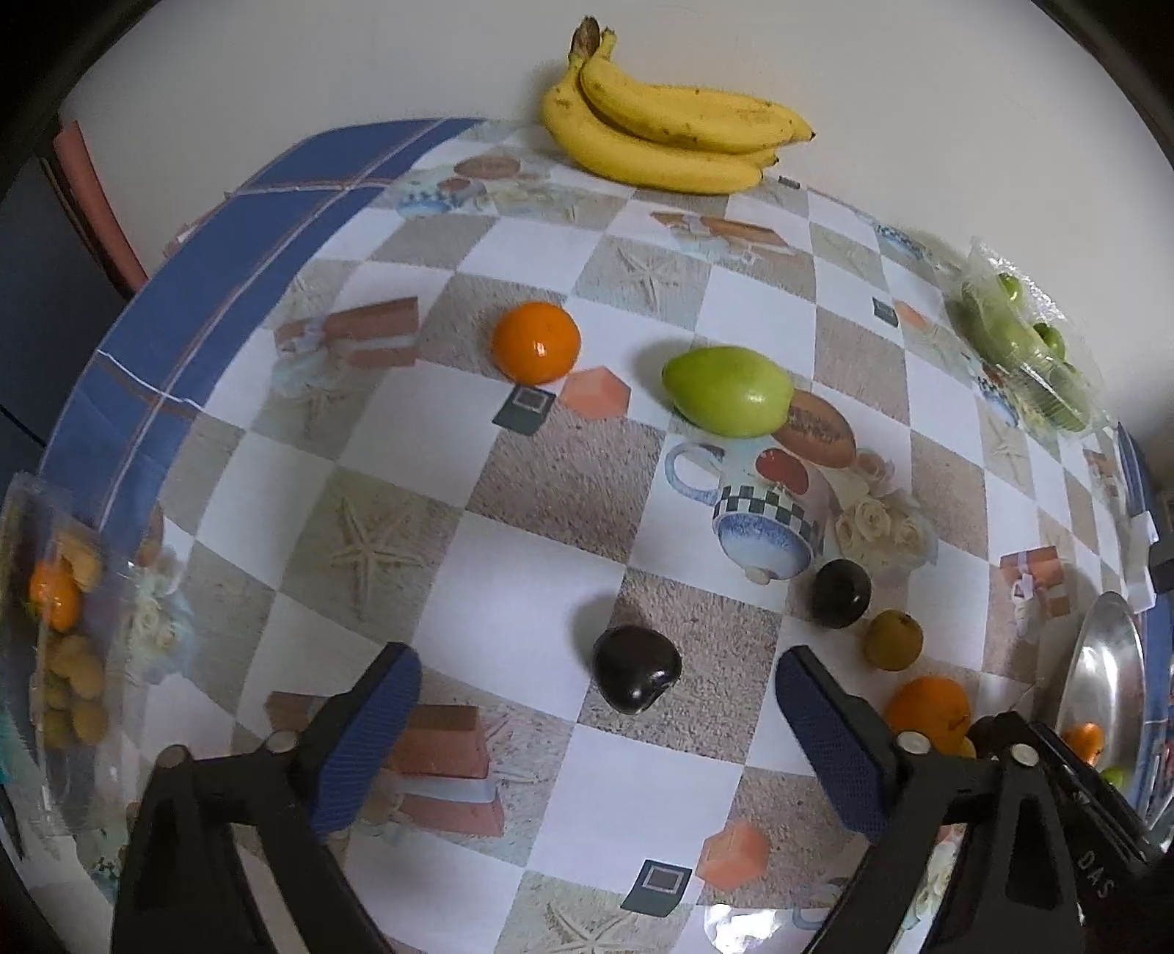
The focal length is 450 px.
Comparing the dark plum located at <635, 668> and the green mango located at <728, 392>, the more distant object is the green mango.
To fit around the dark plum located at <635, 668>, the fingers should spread 2.8 centimeters.
